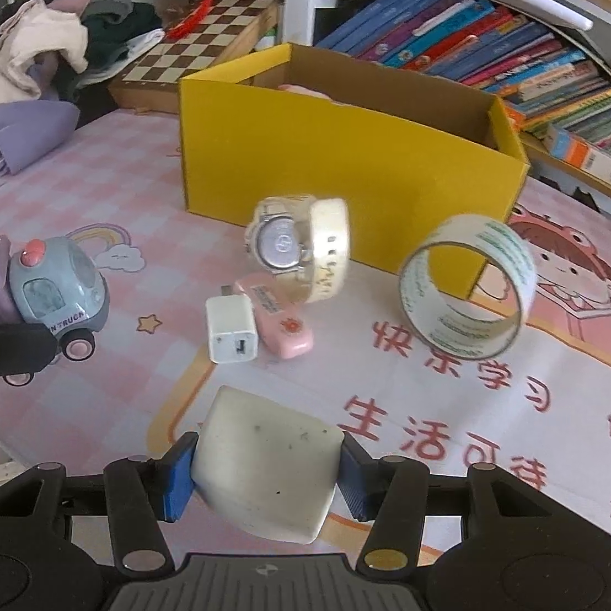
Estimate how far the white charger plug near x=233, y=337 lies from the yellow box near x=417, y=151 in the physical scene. 15.5 centimeters
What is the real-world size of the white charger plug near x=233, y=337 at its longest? 3.9 centimeters
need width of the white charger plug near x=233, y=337 2.5 centimeters
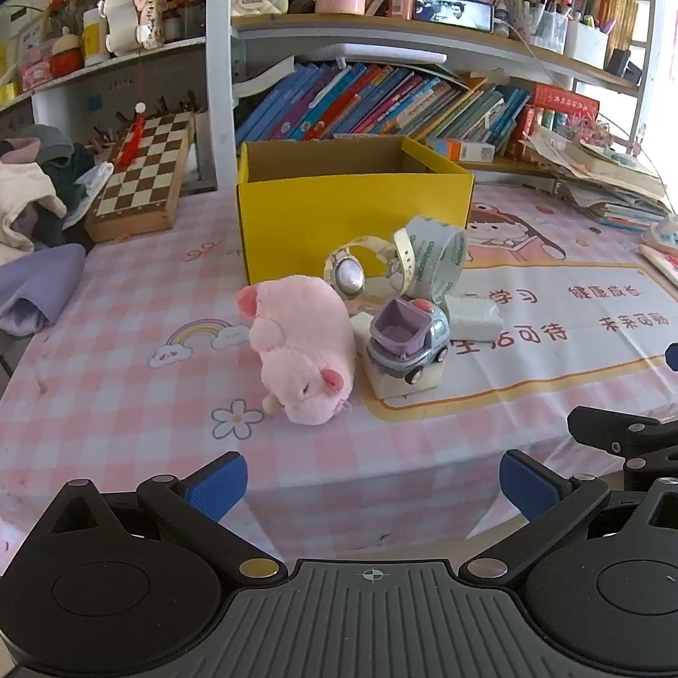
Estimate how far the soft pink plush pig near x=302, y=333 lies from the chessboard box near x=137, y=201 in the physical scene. 43.0 centimeters
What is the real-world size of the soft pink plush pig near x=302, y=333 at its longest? 10.1 centimeters
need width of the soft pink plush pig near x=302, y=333 6.3 centimeters
